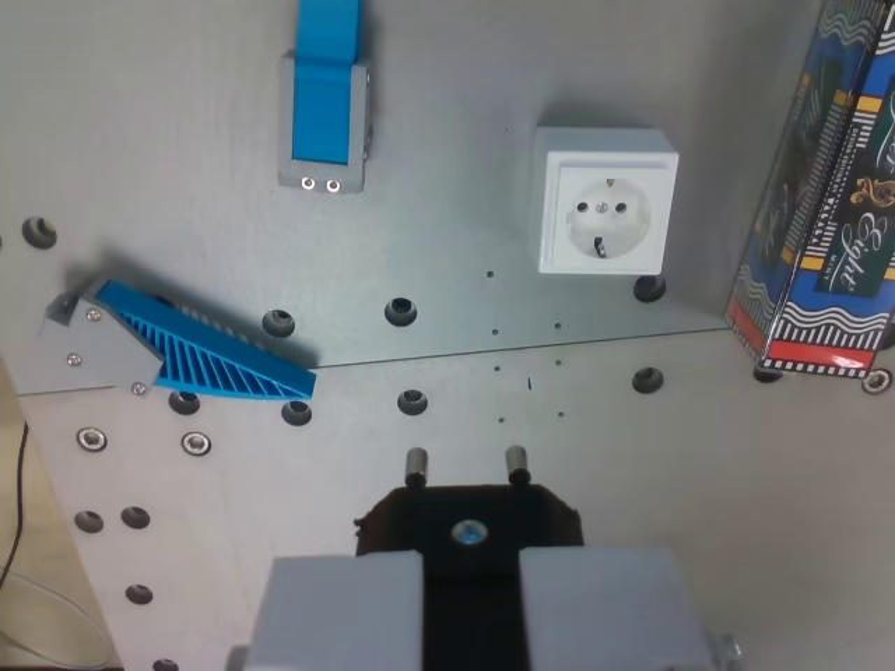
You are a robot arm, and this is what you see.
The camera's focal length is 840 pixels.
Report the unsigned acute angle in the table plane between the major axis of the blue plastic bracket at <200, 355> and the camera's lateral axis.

about 29 deg

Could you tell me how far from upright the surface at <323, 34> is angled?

about 80 deg

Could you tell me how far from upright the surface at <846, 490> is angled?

about 90 deg

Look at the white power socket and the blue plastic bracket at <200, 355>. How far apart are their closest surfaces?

about 15 centimetres

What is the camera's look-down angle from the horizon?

about 63 deg

